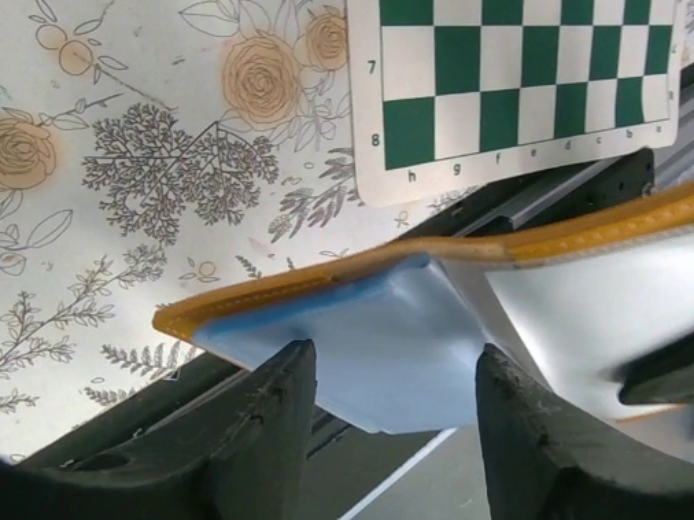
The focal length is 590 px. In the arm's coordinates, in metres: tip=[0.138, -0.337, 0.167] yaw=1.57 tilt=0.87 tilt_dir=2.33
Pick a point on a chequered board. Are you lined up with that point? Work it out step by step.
Chequered board: pixel (516, 43)
Where the gripper would land if lowered straight down: (387, 351)
Error right in the picture: about 0.224 m
Error up in the picture: about 0.089 m
Picture right, in the arm's axes = (cos(yaw), sin(yaw)) = (cos(1.57), sin(1.57)) = (0.001, 1.000)
Picture up, in the arm's axes = (-sin(yaw), cos(yaw)) = (-1.000, 0.001)
Move = error right * picture right + error up * picture up = 0.224 * (0.001, 1.000) + 0.089 * (-1.000, 0.001) = (-0.089, 0.224) m
Goal = tip + move = (0.138, -0.337) + (-0.089, 0.224) = (0.049, -0.113) m
Distance to move = sqrt((-0.089)^2 + 0.224^2) = 0.241 m
Lined up (within 0.02 m)? 0.241 >= 0.02, so no
